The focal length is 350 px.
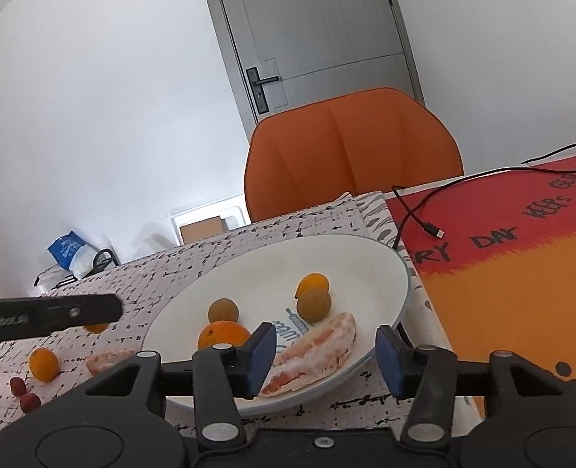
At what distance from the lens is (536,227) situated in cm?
28.9

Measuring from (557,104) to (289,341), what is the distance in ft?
2.570

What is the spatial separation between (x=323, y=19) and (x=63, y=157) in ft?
5.217

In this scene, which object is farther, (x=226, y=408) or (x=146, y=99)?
(x=146, y=99)

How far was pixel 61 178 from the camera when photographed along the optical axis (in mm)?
1755

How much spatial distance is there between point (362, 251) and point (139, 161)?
67.48 inches

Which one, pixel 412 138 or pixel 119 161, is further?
pixel 119 161

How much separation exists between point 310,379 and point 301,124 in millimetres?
656

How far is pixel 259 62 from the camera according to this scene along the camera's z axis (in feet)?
4.949

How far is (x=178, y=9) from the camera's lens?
142.3cm

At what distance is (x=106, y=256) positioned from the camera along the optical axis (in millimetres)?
1862

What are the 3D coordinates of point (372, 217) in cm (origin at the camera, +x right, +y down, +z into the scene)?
(10.0, -2.0, 40.5)

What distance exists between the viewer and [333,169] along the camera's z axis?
759mm

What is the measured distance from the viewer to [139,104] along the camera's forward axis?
1.607m

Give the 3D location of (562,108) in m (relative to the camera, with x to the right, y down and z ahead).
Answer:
(0.600, -0.292, 0.566)

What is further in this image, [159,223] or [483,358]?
[159,223]

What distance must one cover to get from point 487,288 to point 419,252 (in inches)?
3.55

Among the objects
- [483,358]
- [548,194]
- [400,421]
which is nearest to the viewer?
[400,421]

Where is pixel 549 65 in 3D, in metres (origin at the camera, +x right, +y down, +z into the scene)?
(0.569, -0.390, 0.553)

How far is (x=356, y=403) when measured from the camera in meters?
0.180

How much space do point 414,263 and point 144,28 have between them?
179.8 centimetres

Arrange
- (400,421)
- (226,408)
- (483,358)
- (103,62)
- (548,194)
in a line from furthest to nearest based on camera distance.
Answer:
1. (103,62)
2. (548,194)
3. (483,358)
4. (400,421)
5. (226,408)

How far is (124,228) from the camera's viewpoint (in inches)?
73.06
